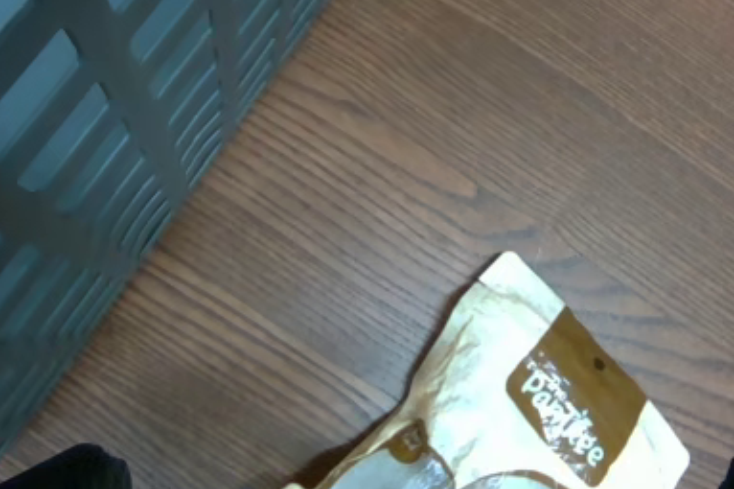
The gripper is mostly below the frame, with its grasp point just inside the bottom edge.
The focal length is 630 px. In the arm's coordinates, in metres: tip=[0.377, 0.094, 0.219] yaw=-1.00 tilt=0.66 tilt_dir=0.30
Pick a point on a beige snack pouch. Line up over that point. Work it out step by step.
Beige snack pouch: pixel (524, 459)
Where the gripper would land: (324, 405)
Gap right in the picture ≈ 0.092 m
Gap up in the picture ≈ -0.023 m
Picture right, in the arm's axes = (cos(yaw), sin(yaw)) = (cos(-1.00), sin(-1.00)) = (0.540, -0.841)
Picture up, in the arm's axes = (-sin(yaw), cos(yaw)) = (0.841, 0.540)
Move = gap right × picture right + gap up × picture up = 0.092 × (0.540, -0.841) + (-0.023) × (0.841, 0.540) = (0.030, -0.090) m
Target = tip + move = (0.377, 0.094) + (0.030, -0.090) = (0.407, 0.004) m
Distance to move = √(0.030² + (-0.090)²) = 0.095 m
Lined up to begin with (within 0.02 m)? 0.095 ≥ 0.02, so no
